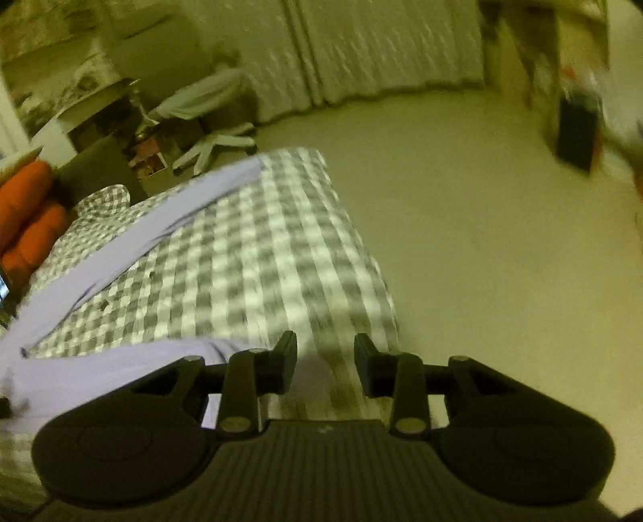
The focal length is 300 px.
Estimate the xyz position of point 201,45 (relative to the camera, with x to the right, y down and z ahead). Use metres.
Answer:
(-0.723, -1.319, 1.314)

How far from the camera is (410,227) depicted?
86.7cm

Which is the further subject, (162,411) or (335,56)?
(335,56)

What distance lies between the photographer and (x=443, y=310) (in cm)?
66.4

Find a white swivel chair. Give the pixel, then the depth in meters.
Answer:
(206, 95), 1.153 meters

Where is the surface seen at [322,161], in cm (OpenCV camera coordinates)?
(-0.1, -17.5, 47.8)

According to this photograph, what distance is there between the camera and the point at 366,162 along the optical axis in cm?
117.3

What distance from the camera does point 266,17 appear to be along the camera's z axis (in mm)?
1270

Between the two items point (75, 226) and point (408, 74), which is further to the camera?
point (408, 74)

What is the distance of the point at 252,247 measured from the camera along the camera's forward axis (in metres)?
0.31

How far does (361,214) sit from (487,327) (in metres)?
0.53

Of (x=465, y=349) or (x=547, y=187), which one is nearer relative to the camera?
(x=465, y=349)

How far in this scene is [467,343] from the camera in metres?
0.59

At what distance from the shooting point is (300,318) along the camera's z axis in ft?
0.77

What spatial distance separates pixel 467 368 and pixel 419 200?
0.93 metres

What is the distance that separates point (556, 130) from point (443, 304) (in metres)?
1.22

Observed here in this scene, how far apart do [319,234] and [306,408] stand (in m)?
0.18

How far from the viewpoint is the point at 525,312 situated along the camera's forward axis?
1.945ft
